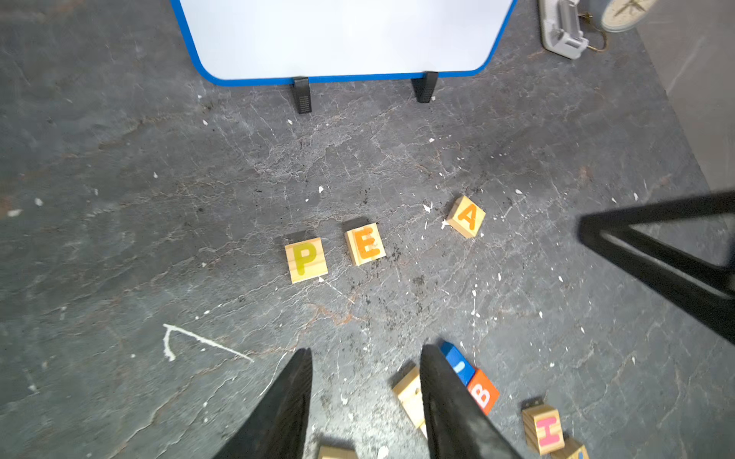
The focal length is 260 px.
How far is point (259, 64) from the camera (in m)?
0.217
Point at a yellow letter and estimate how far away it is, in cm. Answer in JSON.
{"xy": [307, 246], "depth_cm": 21.4}
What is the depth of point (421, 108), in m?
0.293
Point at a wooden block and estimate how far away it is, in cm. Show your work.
Location: (363, 238)
Edges: (348, 249), (381, 239)
Size in the image = √((381 − 348)² + (249 − 239)²) = 34 px
Real size ≈ 3.1 cm
Distance = focal length × real size ÷ size in the image = 260 × 3.1 ÷ 34 = 23.7 cm
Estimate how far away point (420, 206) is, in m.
0.267
